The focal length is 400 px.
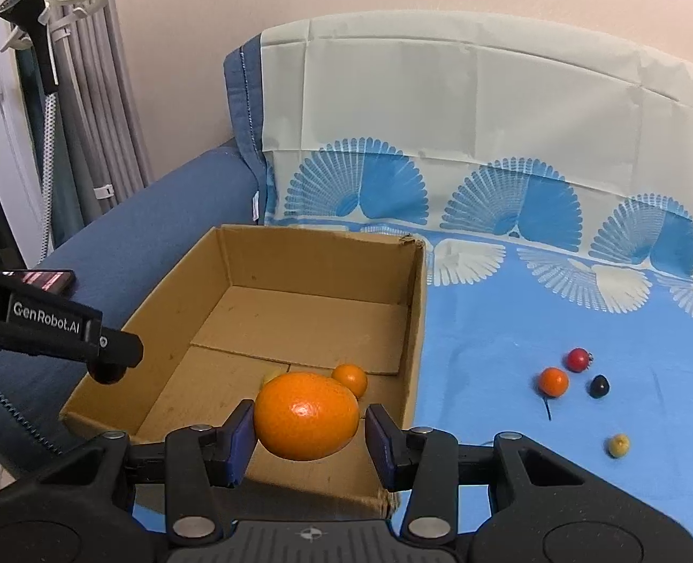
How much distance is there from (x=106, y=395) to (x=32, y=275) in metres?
0.20

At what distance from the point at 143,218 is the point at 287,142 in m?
0.32

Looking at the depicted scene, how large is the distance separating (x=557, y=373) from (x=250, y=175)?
0.62 m

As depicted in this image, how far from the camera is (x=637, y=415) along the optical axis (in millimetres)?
389

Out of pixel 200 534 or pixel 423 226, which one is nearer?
pixel 200 534

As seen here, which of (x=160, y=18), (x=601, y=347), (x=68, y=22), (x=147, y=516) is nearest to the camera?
(x=147, y=516)

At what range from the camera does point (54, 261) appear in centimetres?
42.7

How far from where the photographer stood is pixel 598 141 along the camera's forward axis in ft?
1.94

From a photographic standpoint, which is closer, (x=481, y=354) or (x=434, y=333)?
(x=481, y=354)

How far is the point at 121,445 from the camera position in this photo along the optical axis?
7.9cm

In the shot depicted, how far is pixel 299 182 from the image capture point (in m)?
0.74

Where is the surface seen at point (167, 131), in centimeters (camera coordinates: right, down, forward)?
(-49.8, -43.9, 100.6)

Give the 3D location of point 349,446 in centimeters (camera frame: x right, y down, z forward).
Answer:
(0.4, 15.9, 36.6)

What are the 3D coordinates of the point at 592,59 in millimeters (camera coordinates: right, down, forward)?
(446, -406, 537)

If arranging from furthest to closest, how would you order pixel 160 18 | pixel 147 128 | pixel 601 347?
pixel 147 128 > pixel 160 18 > pixel 601 347

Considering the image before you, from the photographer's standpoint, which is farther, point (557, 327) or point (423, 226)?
point (423, 226)

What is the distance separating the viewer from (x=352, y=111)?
68.6cm

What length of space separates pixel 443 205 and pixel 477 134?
14.5 cm

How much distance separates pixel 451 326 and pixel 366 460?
10.20 inches

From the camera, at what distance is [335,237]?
0.51 m

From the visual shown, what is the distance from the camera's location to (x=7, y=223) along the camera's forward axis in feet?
2.81

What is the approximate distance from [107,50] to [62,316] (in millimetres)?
1086

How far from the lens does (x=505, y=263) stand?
2.174 feet
